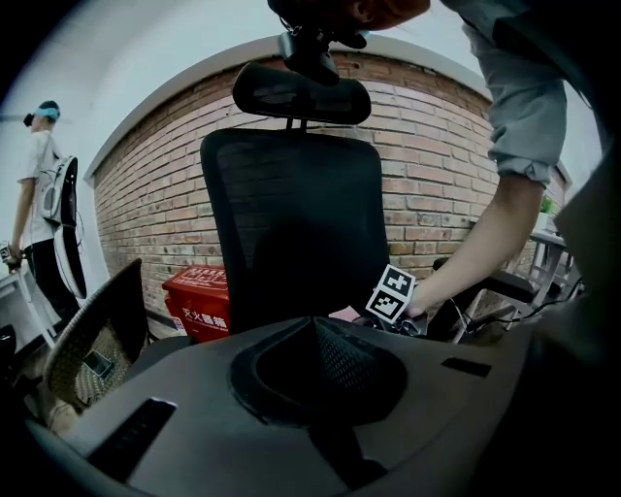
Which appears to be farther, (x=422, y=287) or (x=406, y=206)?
(x=406, y=206)

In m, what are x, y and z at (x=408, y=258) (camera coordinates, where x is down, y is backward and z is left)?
(0.050, -0.570, -0.419)

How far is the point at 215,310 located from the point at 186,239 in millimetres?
426

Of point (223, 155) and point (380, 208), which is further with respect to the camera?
point (380, 208)

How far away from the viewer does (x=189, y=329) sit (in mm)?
512

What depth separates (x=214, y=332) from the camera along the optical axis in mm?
469

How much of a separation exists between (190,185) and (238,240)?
0.521 metres

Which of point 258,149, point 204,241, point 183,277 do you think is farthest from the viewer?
point 204,241

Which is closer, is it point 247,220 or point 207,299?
point 247,220

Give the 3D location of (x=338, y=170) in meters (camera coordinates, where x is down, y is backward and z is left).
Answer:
(-0.228, -0.398, -0.076)

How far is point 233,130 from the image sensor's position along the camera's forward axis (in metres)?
0.304

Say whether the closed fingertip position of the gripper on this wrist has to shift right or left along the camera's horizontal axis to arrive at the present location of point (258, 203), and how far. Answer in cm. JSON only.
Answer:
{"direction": "left", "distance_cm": 13.6}

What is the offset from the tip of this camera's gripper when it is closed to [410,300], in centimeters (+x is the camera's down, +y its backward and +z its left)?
(5.2, -13.7, -18.7)

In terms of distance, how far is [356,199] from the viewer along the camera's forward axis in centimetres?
41.3

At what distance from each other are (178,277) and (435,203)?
1.152 meters

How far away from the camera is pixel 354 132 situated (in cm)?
45.0

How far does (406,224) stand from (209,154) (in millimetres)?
701

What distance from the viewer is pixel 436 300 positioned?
0.764 feet

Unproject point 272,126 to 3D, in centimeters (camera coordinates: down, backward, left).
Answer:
(-46.8, -45.9, 15.5)

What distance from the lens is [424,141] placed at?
430 mm

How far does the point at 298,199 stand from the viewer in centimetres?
35.9

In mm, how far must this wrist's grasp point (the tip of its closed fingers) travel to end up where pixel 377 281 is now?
390

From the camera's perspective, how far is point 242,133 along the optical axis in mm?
312

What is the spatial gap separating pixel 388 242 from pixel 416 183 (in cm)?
26.7

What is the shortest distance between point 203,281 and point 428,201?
0.963 m

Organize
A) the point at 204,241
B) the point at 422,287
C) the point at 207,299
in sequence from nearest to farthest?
the point at 422,287 < the point at 207,299 < the point at 204,241

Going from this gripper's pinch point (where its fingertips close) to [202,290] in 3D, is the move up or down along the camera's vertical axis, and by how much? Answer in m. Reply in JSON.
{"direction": "down", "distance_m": 0.099}
